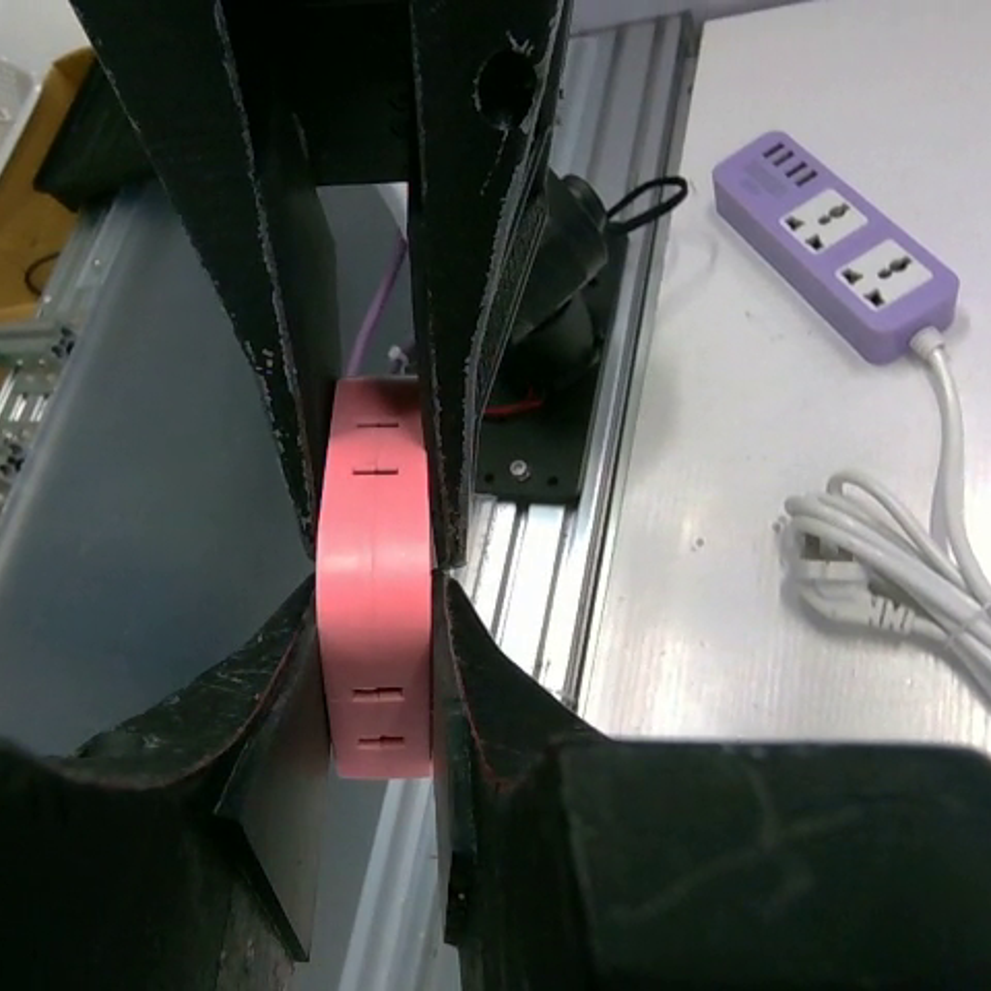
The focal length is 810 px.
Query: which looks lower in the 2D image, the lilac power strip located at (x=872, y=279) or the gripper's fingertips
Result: the gripper's fingertips
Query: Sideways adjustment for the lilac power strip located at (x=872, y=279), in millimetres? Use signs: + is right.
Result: +245
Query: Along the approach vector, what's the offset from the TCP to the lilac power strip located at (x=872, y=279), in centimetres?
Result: 27.9
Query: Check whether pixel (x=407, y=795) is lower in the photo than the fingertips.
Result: yes
